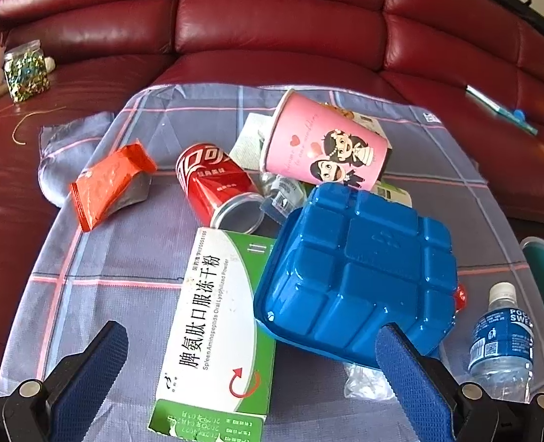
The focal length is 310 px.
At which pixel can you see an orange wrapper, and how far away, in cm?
[111,184], 28.7 cm

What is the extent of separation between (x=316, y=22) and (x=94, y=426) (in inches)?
43.24

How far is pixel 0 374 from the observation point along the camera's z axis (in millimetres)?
161

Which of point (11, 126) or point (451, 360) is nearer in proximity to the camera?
point (451, 360)

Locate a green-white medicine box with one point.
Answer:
(216, 342)

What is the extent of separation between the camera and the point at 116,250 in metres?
0.266

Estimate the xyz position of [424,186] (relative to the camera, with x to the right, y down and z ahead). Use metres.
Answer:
(0.208, -0.049, 0.380)

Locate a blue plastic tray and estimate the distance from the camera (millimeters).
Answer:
(358,272), 174 millimeters

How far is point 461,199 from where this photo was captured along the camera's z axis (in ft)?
1.227

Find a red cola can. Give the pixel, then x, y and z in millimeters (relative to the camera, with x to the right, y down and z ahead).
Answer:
(216, 184), at (-48, -32, 266)

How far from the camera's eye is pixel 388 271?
17.8cm

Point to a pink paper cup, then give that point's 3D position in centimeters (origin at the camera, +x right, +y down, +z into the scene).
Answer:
(328, 147), at (4.1, -5.2, 21.2)

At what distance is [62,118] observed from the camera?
47.0 cm

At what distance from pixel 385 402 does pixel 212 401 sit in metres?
0.134

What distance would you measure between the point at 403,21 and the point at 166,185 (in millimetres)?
1072

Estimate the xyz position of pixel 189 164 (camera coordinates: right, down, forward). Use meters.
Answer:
(-0.077, -0.054, 0.280)

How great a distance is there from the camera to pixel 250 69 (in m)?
0.740

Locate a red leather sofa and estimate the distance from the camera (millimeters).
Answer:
[283,2], 830 millimeters

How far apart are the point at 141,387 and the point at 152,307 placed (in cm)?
6.9

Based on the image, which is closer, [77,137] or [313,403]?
[313,403]

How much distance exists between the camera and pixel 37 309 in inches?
8.29

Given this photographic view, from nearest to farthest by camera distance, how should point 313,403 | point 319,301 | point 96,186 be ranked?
point 319,301 < point 313,403 < point 96,186

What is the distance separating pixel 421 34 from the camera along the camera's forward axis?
0.884m
